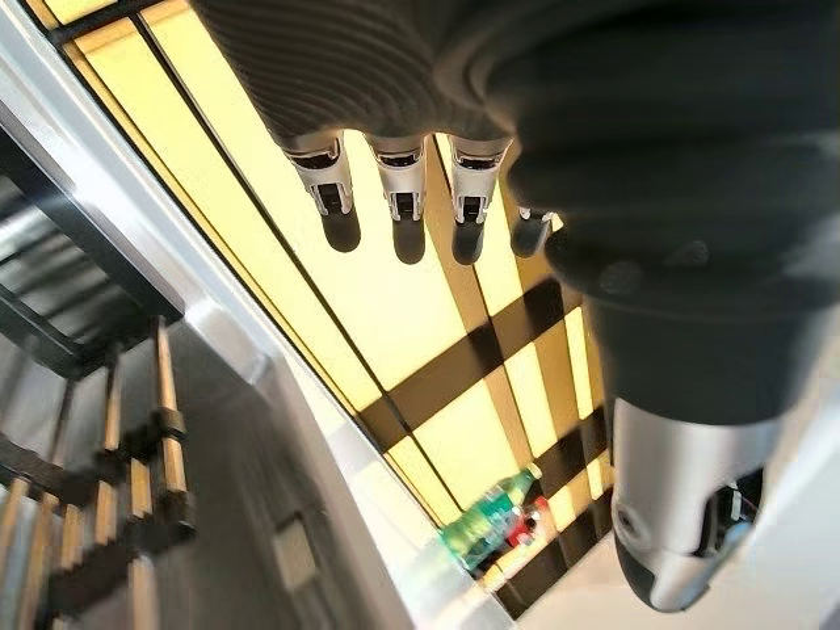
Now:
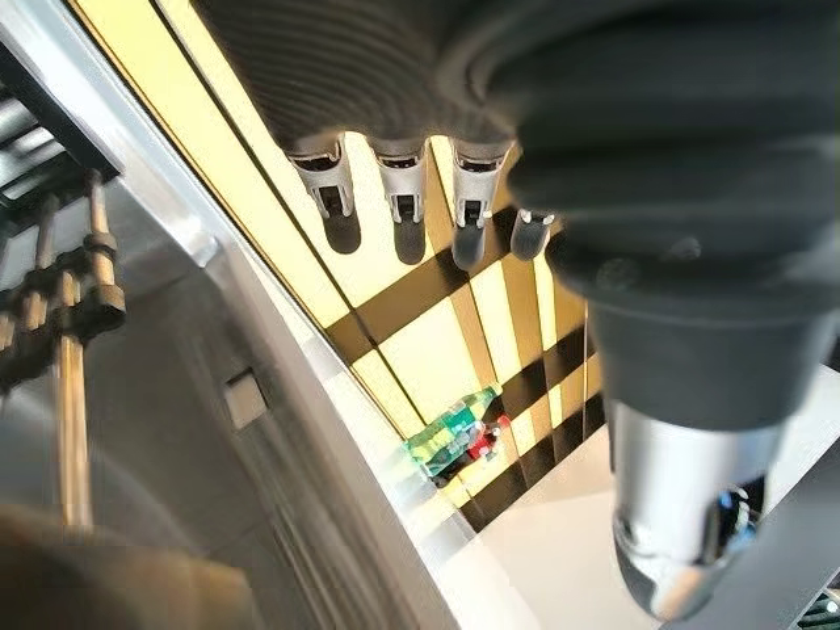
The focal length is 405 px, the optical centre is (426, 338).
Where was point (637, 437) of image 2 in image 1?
on the gripper
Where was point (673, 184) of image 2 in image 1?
on the gripper
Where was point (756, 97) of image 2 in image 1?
on the gripper
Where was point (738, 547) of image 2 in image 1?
on the gripper
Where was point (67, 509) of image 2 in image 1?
out of view
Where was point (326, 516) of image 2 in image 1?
out of view
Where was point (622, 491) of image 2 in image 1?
on the gripper
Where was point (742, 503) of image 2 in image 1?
on the gripper
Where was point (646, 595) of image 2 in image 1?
on the gripper
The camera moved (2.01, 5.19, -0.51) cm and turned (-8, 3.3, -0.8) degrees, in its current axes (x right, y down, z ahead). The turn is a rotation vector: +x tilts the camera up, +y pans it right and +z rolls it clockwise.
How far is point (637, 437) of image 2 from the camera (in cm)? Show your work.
Same point in image 1: it moves with the camera, so can't triangulate
Depth ≈ 6.3 cm
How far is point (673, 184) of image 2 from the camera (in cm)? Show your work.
Same point in image 1: it moves with the camera, so can't triangulate
Depth ≈ 4.4 cm
